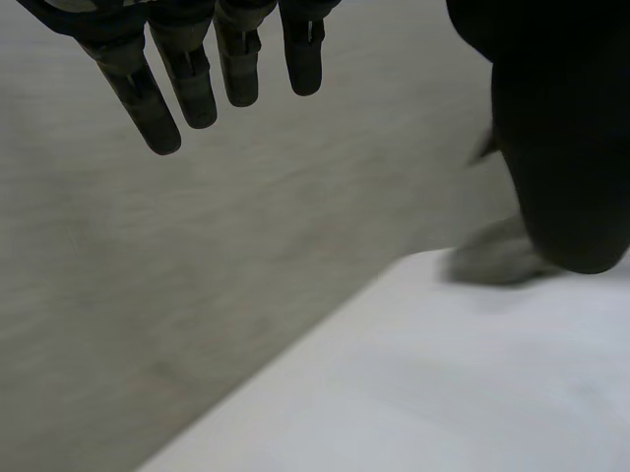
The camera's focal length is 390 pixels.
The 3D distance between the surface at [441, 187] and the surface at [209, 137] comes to 74.6 centimetres.
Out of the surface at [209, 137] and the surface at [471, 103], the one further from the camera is the surface at [471, 103].
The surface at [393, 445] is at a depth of 38.0 centimetres.
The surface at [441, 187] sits 118.2 centimetres from the camera.
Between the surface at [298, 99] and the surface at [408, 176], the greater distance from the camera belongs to the surface at [408, 176].
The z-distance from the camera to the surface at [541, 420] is 33.4 centimetres.
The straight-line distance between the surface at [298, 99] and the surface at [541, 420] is 75.1 centimetres.
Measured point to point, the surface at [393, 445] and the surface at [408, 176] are 81.9 centimetres apart.
